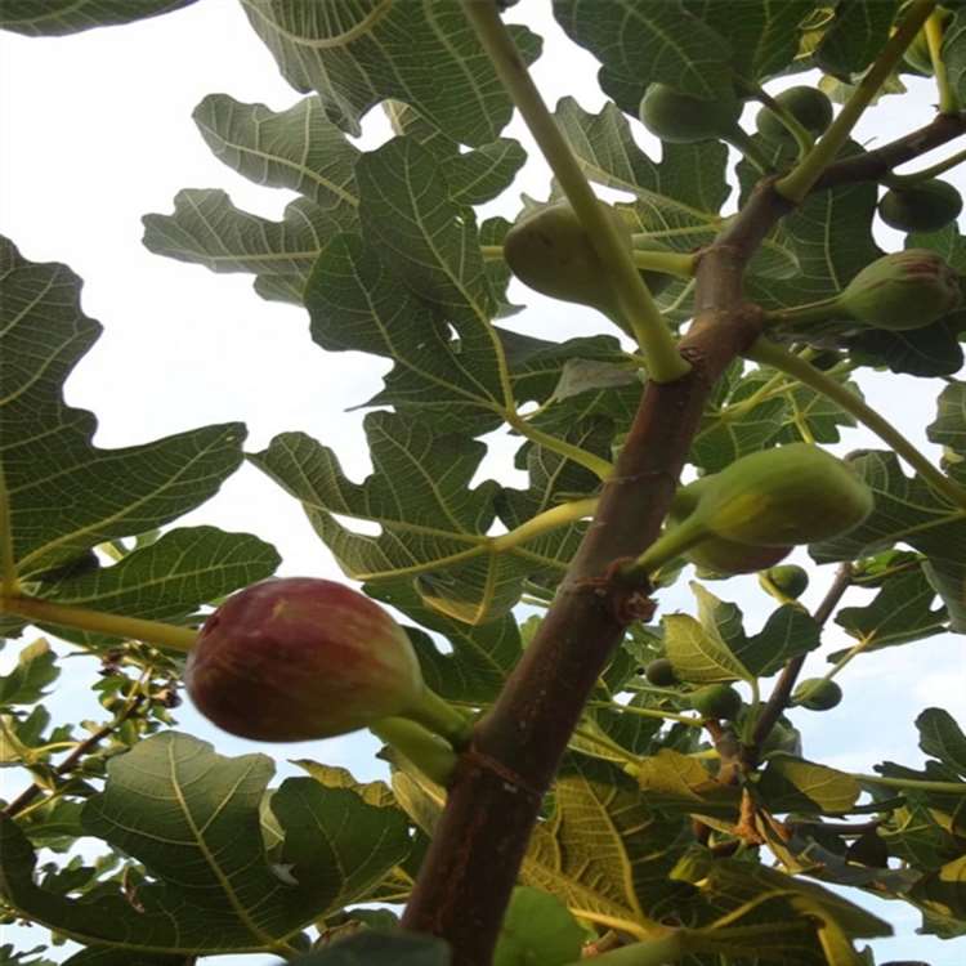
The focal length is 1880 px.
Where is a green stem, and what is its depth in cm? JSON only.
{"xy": [545, 523], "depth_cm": 55.0}
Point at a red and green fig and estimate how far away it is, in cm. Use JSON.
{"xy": [308, 665], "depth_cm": 43.4}
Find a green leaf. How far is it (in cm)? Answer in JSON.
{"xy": [170, 576], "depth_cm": 57.2}
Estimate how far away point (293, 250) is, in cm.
66.4
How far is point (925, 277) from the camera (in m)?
0.549
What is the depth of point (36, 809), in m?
0.835
